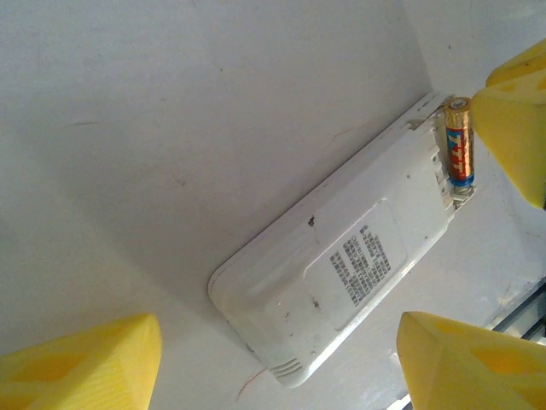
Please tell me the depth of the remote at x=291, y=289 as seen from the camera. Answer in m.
0.104 meters.
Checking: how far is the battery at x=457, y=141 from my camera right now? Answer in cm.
13.0 centimeters.
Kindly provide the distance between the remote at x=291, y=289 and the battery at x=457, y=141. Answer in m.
0.088 meters.
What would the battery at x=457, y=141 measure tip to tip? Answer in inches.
1.6 inches.
